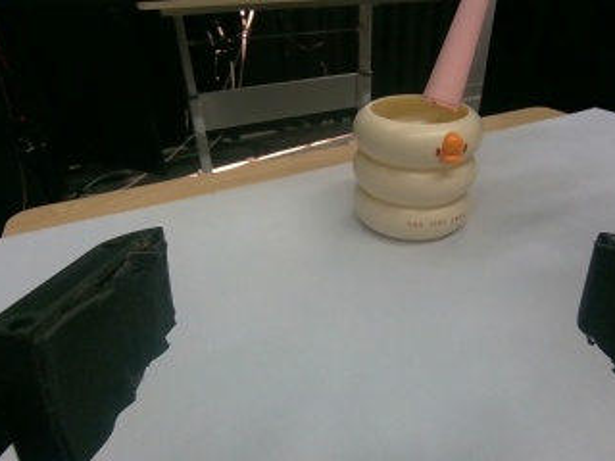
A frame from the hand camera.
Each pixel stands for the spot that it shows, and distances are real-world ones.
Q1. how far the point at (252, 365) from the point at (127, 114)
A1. about 166.4 centimeters

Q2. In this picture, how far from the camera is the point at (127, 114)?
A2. about 167.5 centimeters

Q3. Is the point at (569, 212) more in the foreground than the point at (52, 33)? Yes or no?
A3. yes

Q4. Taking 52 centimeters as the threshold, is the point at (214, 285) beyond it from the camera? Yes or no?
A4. no

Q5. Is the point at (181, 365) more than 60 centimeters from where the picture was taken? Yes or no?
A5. no

